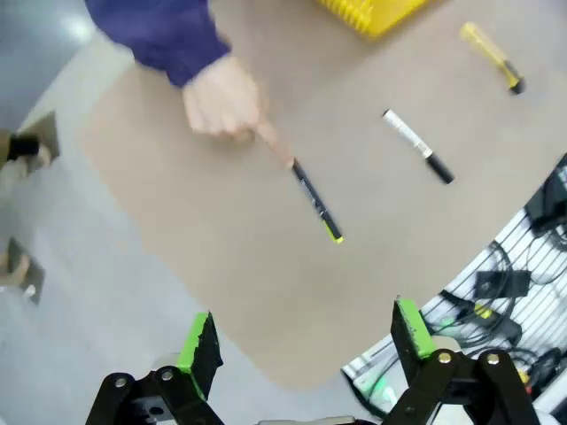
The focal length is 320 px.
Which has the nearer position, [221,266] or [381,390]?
[221,266]

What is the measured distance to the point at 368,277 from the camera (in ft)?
1.444

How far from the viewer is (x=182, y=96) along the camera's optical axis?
0.445m

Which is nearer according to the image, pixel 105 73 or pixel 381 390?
pixel 381 390

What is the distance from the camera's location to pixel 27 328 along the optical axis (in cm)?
152.8

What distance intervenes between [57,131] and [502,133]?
186.7cm

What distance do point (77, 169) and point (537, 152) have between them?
1.769 meters

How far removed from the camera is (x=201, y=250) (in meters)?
0.458

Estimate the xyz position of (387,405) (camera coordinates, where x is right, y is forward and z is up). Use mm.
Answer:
(224, 570, -400)

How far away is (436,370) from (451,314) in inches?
22.85

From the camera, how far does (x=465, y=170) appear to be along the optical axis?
0.419 meters

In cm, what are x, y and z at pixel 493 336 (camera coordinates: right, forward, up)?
(44.3, 53.3, -25.4)

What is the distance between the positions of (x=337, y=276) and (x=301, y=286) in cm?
5.3

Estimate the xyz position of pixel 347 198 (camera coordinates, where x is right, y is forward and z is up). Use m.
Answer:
(0.091, 0.436, 0.023)

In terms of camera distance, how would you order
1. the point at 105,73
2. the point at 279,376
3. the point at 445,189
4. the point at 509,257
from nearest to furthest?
the point at 445,189, the point at 279,376, the point at 509,257, the point at 105,73

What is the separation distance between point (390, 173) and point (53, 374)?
2.287 metres

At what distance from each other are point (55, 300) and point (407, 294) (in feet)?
6.052

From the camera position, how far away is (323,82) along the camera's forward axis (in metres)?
0.429

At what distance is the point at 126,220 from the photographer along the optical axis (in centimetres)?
139.4

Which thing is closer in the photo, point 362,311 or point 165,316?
point 362,311

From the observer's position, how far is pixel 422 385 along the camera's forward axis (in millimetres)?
80

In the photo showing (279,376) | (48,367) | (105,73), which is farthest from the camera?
(48,367)

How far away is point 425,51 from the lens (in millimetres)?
413
